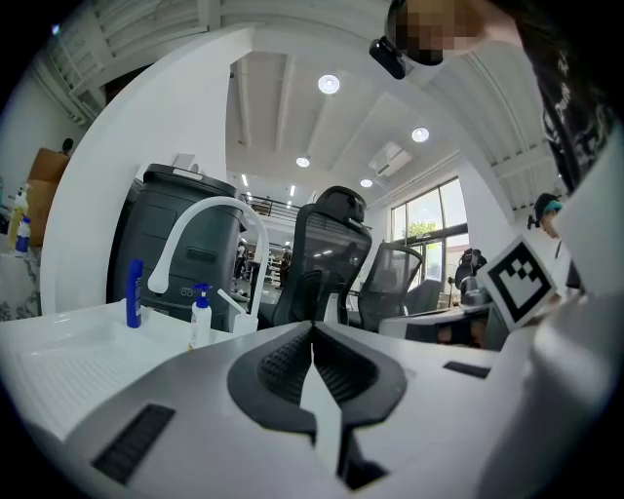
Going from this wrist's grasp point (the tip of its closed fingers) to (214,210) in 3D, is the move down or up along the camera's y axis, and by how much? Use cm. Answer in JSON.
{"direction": "up", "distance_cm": 22.8}

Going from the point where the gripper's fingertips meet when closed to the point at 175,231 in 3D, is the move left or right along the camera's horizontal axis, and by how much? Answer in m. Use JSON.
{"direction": "left", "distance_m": 0.201}

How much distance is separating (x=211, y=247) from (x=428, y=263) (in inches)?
230.66

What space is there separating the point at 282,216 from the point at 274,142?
3.093 meters

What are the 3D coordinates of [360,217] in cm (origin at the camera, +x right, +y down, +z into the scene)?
(24.1, -15.8, 69.7)

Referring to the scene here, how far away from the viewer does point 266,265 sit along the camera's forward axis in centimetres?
33.5

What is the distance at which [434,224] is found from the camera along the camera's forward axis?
4224 mm

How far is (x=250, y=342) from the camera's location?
6.9cm

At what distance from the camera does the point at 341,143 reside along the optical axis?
453.1 centimetres

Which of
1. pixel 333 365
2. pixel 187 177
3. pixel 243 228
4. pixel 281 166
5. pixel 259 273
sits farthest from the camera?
pixel 281 166

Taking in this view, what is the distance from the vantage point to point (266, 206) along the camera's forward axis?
611.5cm

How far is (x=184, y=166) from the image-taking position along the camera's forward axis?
4.491 feet

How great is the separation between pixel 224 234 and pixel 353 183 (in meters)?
6.686

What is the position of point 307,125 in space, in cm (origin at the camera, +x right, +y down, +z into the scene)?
(-12.8, -426.8, 414.8)

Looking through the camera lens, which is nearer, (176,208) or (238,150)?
(176,208)

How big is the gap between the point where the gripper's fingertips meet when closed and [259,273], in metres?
0.252

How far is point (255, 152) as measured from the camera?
5165 mm

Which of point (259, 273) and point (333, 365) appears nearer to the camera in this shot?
point (333, 365)

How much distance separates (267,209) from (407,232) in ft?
19.446

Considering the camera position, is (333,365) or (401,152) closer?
(333,365)

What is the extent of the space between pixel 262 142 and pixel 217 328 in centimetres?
658.8

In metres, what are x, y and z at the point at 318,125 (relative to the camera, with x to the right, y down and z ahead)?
(0.229, -4.108, 3.990)

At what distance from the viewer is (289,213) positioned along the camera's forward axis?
21.133ft

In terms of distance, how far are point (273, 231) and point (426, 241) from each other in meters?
5.841

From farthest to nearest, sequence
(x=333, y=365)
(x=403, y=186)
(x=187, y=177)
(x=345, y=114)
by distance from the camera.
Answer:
1. (x=403, y=186)
2. (x=345, y=114)
3. (x=187, y=177)
4. (x=333, y=365)

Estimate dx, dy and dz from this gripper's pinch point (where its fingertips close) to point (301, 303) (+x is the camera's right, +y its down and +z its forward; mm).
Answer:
(-54, 206, 573)

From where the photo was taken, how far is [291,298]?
0.633 meters
